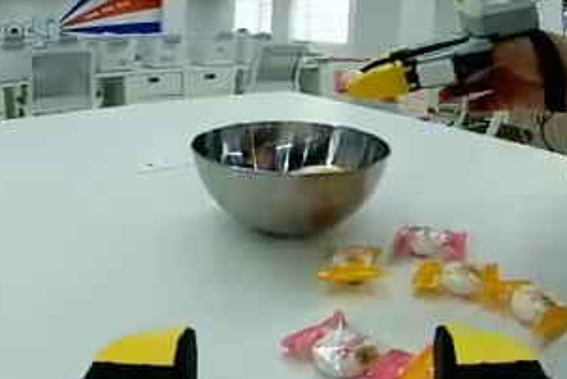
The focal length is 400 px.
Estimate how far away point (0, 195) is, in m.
0.409
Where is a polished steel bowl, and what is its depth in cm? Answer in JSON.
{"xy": [289, 180], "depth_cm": 30.9}
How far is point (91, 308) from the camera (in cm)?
24.7
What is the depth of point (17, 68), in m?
1.755
